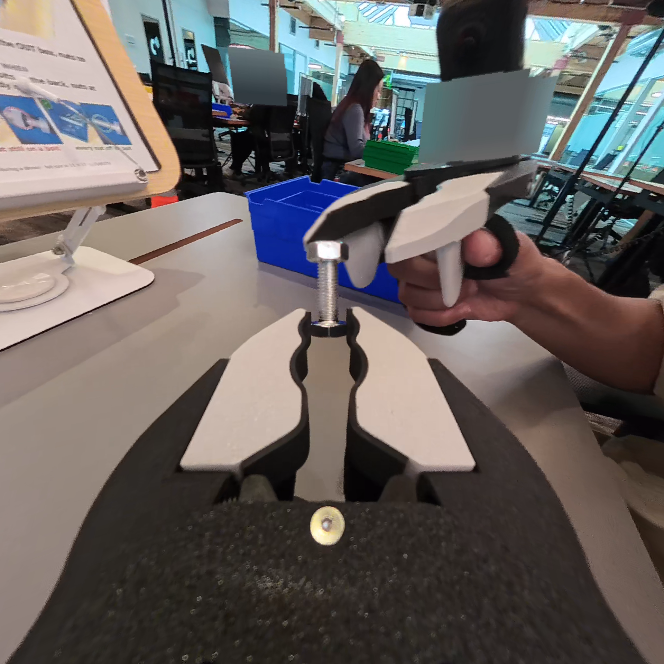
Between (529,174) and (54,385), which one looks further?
(54,385)

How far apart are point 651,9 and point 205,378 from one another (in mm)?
4200

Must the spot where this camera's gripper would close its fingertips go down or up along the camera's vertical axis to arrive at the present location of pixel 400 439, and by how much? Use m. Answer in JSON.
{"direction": "down", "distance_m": 0.036}

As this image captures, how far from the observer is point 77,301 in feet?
1.030

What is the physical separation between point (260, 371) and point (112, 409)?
8.20 inches

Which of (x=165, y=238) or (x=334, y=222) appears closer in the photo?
(x=334, y=222)

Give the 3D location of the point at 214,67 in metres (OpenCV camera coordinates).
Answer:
(-1.325, -2.976, 3.135)

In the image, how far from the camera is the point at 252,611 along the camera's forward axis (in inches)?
1.57

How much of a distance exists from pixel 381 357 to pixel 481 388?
0.829 ft

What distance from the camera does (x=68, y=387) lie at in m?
0.232

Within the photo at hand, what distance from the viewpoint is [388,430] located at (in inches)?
2.78

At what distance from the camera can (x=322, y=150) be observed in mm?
1997

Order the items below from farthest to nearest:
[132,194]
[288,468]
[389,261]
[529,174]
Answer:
[132,194], [529,174], [389,261], [288,468]

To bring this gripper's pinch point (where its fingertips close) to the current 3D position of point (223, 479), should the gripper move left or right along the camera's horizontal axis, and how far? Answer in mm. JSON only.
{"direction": "left", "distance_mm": 22}

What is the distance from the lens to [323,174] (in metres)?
2.090

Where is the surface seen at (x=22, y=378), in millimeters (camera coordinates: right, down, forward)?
(-259, 39, 233)

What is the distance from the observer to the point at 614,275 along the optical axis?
94.38 inches

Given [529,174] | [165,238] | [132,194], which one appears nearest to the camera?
[529,174]

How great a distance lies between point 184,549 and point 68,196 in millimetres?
313

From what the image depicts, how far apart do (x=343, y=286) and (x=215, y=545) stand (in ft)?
1.311

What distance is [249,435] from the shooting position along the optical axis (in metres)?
0.069

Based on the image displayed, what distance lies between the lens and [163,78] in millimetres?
1987

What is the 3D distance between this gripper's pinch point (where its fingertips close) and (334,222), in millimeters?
48

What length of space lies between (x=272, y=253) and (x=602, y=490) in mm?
453

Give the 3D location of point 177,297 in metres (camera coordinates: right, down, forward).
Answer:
(-0.194, -0.043, 0.350)

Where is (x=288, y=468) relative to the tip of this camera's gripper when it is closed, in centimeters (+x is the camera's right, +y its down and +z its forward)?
(-1.0, 4.5, -7.1)
